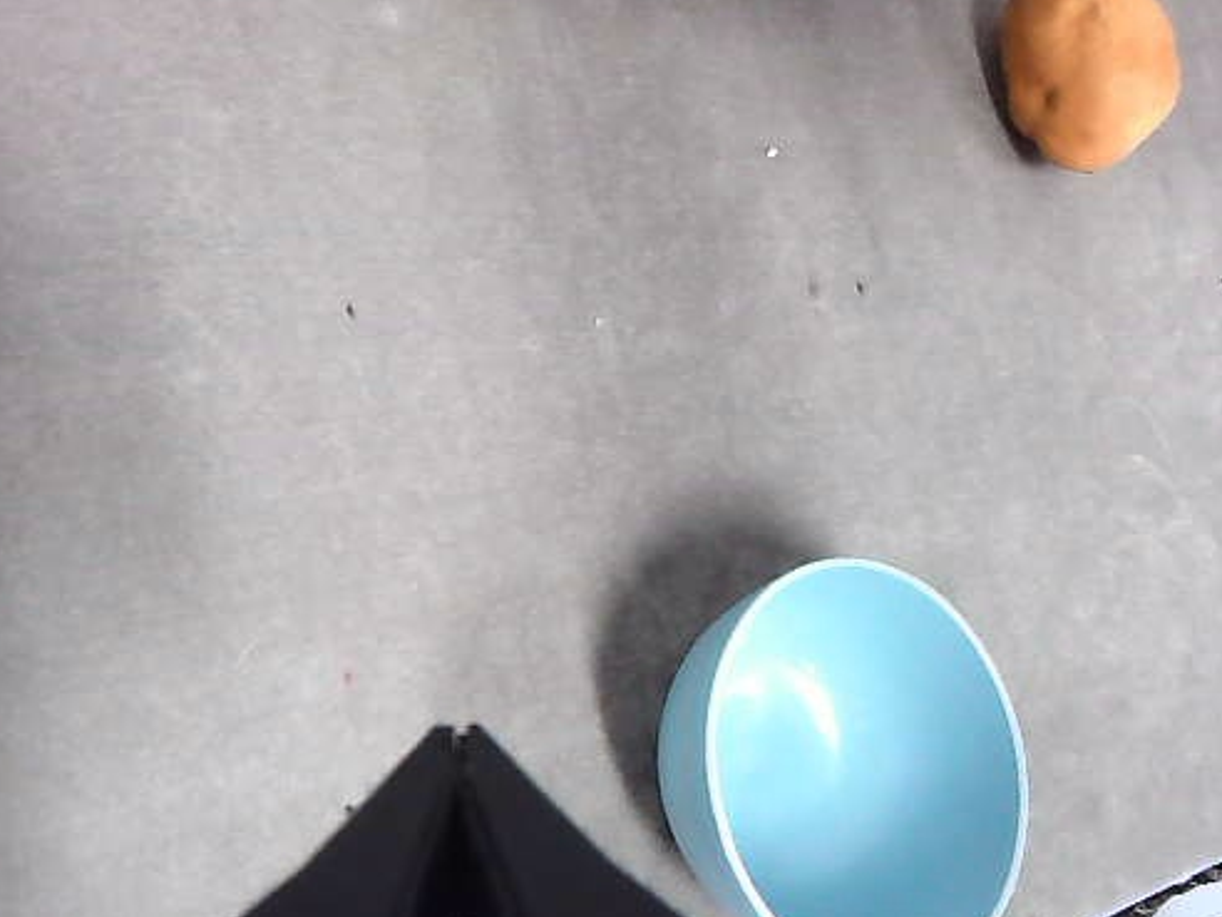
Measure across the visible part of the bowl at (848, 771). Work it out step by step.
Real size ≈ 11.4 cm
Opposite edges: (659, 769), (1027, 769)
Apparent size = 1027 − 659 = 368 px
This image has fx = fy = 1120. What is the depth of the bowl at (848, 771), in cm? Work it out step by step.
Depth = focal length × real size ÷ apparent size = 1120 × 11.4 ÷ 368 = 34.7 cm
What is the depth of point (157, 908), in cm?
28.2
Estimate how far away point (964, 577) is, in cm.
42.9
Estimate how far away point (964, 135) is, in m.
0.48
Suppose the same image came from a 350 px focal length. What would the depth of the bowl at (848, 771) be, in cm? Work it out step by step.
Depth = focal length × real size ÷ apparent size = 350 × 11.4 ÷ 368 = 10.8 cm
